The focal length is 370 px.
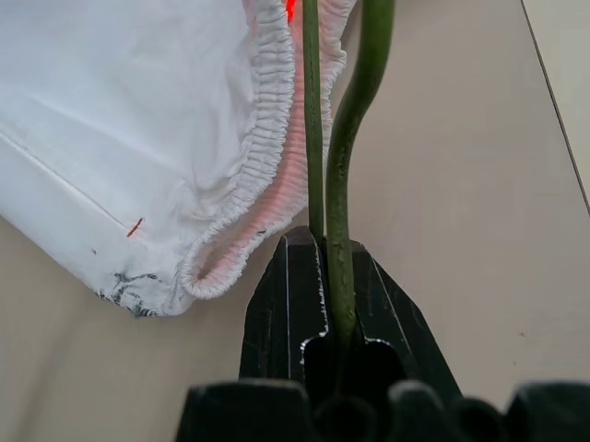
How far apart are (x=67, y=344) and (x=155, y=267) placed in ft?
0.177

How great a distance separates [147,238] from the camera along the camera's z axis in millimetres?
157

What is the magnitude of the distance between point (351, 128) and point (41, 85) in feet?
0.561

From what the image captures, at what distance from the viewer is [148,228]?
0.159m

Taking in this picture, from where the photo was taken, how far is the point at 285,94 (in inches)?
5.10

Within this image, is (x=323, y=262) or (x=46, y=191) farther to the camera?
(x=46, y=191)

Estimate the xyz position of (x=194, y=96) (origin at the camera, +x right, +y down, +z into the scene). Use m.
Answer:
(-0.047, -0.060, 0.176)

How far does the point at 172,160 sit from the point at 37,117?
64 mm

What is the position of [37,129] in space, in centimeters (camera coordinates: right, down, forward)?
(-11.5, -4.1, 16.4)

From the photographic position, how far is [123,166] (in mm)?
167

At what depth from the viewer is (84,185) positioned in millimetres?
162

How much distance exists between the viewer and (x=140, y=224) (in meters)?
0.160

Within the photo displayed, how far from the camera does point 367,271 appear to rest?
2.76 inches

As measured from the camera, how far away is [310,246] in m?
0.074

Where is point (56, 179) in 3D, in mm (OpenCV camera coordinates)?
(-104, -18, 161)

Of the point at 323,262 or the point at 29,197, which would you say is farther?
the point at 29,197

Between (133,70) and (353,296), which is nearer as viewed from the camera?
(353,296)

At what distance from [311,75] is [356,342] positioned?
6.1 cm

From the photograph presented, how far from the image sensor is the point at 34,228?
153 millimetres

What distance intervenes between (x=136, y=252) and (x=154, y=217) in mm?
18

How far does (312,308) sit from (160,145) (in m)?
0.138
